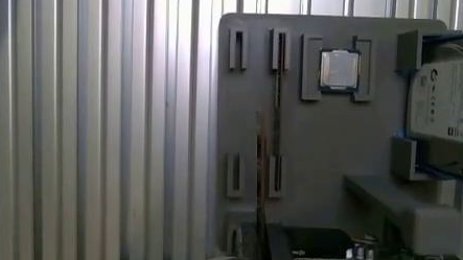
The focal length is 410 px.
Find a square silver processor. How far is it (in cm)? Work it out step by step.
Location: (340, 64)
Edge pixels: (339, 50), (339, 90)
Size in the image = 90 − 50 = 40 px
Real size ≈ 3.4 cm
Depth = focal length × real size ÷ size in the image = 410 × 3.4 ÷ 40 = 34.9 cm
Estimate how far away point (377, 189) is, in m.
0.328
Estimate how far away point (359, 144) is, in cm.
37.4
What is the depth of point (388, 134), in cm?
37.4
